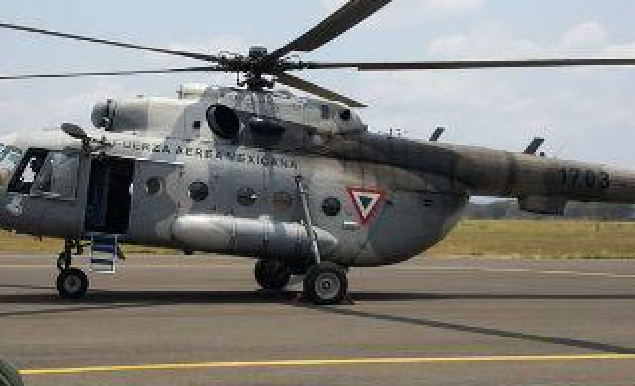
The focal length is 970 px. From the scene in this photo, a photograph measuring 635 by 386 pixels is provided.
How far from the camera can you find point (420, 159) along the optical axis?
17.8 metres

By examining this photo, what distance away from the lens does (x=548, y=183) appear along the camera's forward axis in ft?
61.5

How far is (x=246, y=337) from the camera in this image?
38.6 ft

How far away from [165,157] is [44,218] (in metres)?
2.21

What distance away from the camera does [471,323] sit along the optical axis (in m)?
13.7

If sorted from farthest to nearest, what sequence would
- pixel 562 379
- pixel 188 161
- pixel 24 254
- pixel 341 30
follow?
pixel 24 254 → pixel 188 161 → pixel 341 30 → pixel 562 379

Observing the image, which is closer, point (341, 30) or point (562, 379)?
point (562, 379)

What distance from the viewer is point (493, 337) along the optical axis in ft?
39.8

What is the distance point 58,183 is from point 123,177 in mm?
1059

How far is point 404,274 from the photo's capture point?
2444 centimetres

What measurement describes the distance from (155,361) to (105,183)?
6678 millimetres

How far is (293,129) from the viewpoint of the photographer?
16834 mm

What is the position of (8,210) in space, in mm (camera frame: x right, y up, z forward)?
(-5032, -290, 15688)

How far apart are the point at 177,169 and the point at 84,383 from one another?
7886mm

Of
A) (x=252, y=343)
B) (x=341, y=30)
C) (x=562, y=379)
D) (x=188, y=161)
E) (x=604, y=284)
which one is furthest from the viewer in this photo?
(x=604, y=284)

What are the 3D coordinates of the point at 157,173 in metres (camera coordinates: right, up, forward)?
(-2.68, 0.33, 16.13)

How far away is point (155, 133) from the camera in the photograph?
643 inches

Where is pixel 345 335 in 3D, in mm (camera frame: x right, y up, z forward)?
(347, -1791, 12122)

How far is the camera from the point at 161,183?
53.0 ft

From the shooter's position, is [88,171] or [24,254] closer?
[88,171]

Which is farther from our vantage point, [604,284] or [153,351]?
[604,284]

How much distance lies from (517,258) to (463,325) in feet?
74.6

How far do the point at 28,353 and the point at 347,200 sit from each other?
7.95m
